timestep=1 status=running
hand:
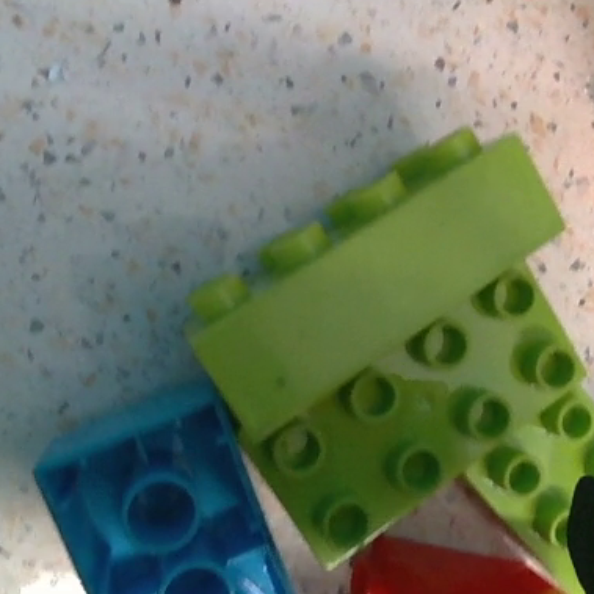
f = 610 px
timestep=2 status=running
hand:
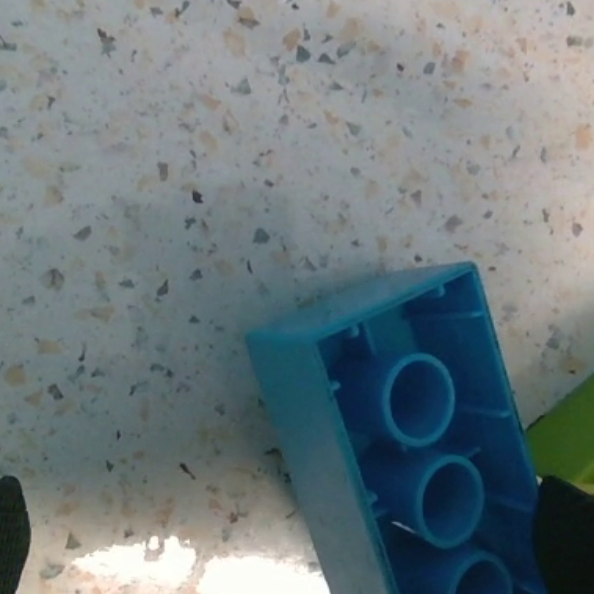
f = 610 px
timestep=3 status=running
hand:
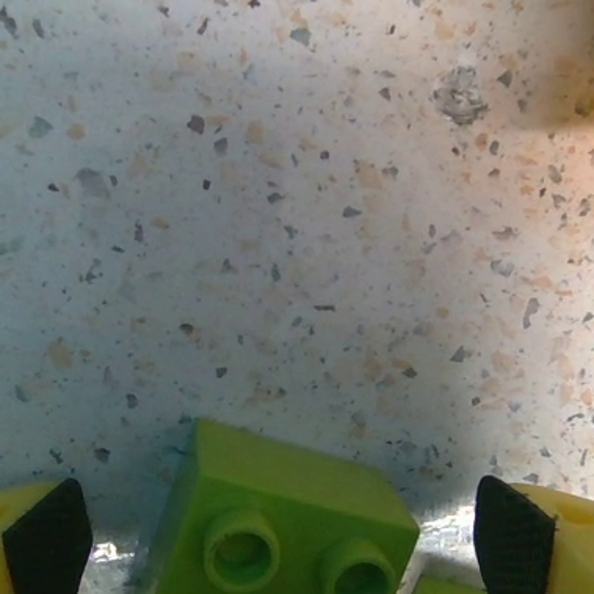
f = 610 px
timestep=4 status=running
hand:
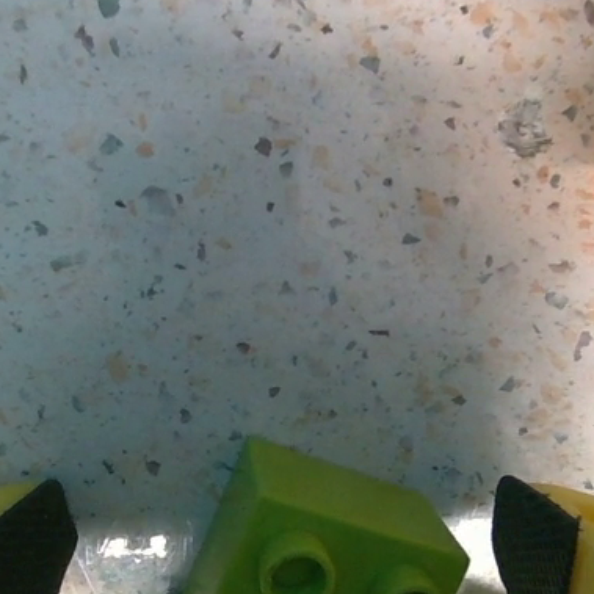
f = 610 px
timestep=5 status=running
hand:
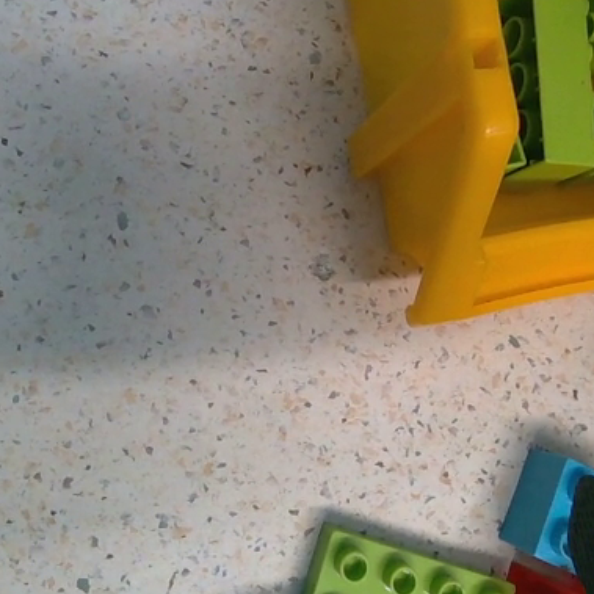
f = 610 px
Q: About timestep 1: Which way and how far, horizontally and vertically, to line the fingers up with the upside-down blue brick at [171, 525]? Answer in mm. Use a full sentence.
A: The gripper is lined up with the upside-down blue brick at [171, 525] once it moves 19 mm left and 10 mm down.
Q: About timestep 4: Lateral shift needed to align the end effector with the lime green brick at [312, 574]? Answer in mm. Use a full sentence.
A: Measured left/right from the fingertips, the lime green brick at [312, 574] sits 4 mm right.
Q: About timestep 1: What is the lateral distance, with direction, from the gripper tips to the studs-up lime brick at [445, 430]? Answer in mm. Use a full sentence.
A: Measured sideways from the fingers, the position of the studs-up lime brick at [445, 430] is 30 mm right.
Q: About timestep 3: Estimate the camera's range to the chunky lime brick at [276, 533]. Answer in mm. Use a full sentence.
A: From where the picture was taken, the chunky lime brick at [276, 533] is about 79 mm away.
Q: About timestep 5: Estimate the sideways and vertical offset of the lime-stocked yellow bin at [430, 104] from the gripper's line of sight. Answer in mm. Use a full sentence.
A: Aiming the tool tip at the lime-stocked yellow bin at [430, 104] without moving forward requires 34 mm right and 47 mm up.
